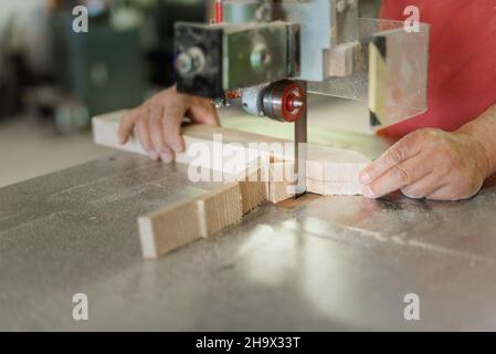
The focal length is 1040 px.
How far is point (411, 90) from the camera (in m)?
1.151
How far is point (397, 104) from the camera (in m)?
1.140
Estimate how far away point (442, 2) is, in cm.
153.6
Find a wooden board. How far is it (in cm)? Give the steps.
Position in the image: (236, 179)
Edge pixels: (95, 142), (367, 162)
Size in the image = sqrt((367 - 95)^2 + (162 - 142)^2) = 273 px
True size: about 33.8 cm
Depth = focal length * true size / size in the image = 1040 * 33.8 / 273 = 128.8 cm
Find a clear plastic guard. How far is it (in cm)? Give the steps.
Position in the image: (387, 72)
Edge pixels: (363, 101), (424, 23)
Size in the image = sqrt((424 - 363)^2 + (101 - 23)^2) = 99 px
True size: about 10.8 cm
Depth = focal length * true size / size in the image = 1040 * 10.8 / 99 = 113.5 cm
